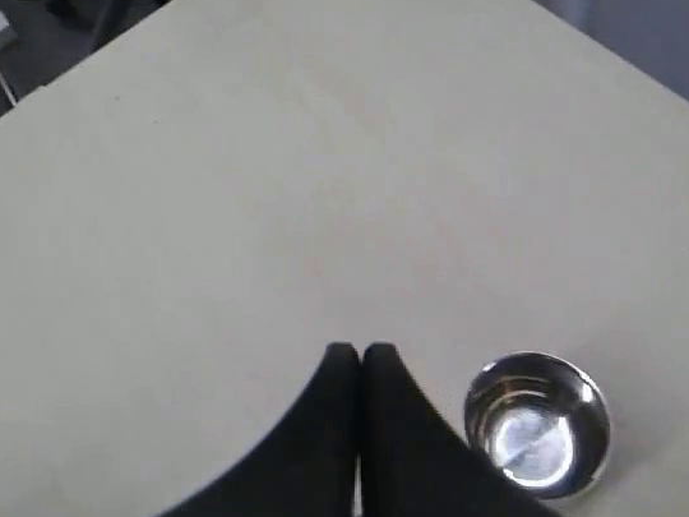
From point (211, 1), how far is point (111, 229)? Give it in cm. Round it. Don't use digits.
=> Twenty-five centimetres.
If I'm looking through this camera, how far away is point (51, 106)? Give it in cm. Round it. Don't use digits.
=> Fifty-eight centimetres.
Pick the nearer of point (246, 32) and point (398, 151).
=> Point (398, 151).
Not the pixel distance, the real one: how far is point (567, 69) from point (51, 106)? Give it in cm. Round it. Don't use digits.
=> Forty-five centimetres.
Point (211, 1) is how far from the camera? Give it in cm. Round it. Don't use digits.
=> Fifty-nine centimetres.
